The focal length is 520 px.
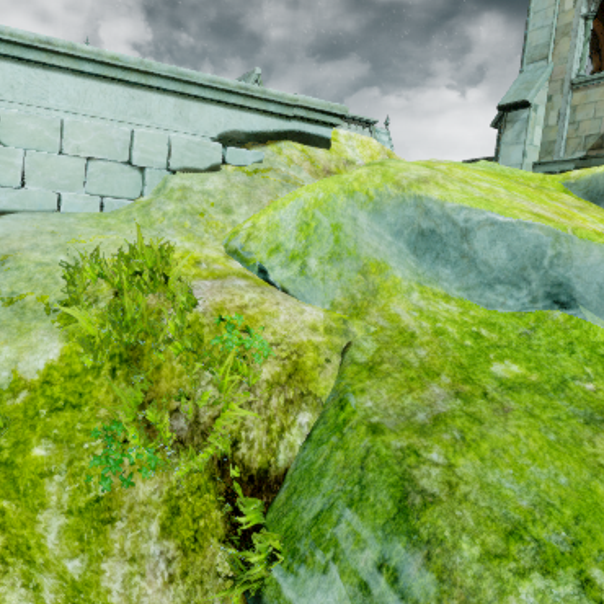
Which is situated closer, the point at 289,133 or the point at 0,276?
the point at 0,276

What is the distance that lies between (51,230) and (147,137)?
6.07 feet

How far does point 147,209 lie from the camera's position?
5858 mm

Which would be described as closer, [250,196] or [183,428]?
[183,428]

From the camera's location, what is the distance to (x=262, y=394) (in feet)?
12.8

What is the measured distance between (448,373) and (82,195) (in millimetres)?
4394

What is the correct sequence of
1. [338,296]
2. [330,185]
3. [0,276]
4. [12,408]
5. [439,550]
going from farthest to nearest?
[330,185] > [338,296] > [0,276] > [12,408] > [439,550]

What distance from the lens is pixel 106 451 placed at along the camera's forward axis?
324 centimetres

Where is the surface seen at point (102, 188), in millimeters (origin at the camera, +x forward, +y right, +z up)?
(6053, -2439, 1379)

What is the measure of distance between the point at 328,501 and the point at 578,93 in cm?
1442

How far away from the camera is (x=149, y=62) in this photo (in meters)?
6.41

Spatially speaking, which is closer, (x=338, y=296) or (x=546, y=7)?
(x=338, y=296)

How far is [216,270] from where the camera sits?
4912 mm

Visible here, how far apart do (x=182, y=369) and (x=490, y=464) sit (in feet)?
7.13

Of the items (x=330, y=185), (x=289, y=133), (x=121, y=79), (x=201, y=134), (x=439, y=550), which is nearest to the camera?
(x=439, y=550)

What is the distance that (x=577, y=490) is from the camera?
3.45 m

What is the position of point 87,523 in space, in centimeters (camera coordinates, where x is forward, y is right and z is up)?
(302, -131, -135)

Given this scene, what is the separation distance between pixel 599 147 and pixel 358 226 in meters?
11.1

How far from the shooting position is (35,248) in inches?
183

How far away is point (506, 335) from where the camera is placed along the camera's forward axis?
4.89 metres

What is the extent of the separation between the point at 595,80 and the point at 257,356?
13760 millimetres

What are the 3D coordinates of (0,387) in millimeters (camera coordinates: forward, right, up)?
(3320, -2071, -588)

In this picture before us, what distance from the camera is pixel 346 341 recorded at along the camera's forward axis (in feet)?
14.7
